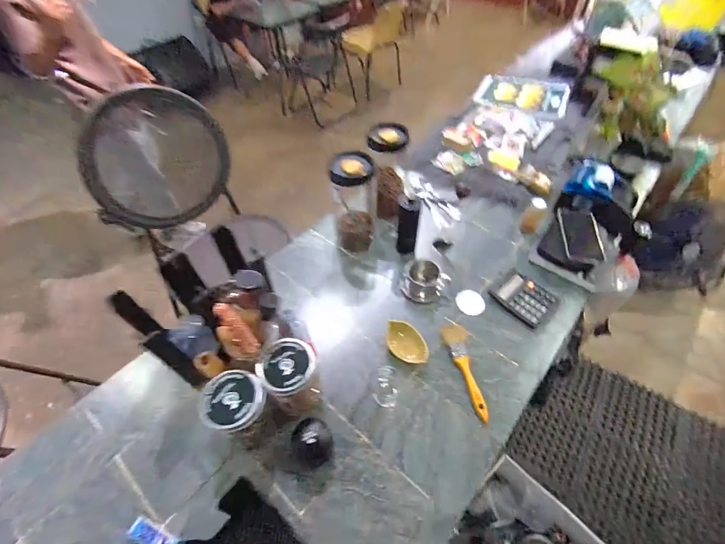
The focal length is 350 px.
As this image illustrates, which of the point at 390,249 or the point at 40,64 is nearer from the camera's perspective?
the point at 390,249

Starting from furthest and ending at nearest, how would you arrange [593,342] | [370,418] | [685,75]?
1. [593,342]
2. [685,75]
3. [370,418]

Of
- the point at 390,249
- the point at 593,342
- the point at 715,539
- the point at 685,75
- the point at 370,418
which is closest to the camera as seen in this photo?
the point at 370,418

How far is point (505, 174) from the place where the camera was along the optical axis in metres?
1.050

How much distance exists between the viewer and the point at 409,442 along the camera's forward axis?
603mm

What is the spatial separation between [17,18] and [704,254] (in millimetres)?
3371

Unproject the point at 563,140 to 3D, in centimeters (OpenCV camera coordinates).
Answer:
(65.4, -42.7, 113.7)

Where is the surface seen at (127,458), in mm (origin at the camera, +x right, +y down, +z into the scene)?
(-403, 320, 600)

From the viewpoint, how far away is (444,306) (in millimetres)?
776

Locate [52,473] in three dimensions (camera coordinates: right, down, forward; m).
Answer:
(-0.515, 0.335, 0.581)

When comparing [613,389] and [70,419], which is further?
[613,389]

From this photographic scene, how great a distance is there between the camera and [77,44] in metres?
1.478

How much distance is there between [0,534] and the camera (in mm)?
524

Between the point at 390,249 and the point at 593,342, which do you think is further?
the point at 593,342

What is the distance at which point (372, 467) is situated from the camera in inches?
22.90

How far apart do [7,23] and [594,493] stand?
9.335 feet

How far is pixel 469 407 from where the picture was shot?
0.637 m

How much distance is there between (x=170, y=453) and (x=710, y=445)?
204.7 cm

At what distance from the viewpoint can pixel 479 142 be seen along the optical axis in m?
1.174

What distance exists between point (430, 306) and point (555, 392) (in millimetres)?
1206

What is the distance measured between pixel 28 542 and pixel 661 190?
9.652 ft

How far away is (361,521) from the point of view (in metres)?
0.536

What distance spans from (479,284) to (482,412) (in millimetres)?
300
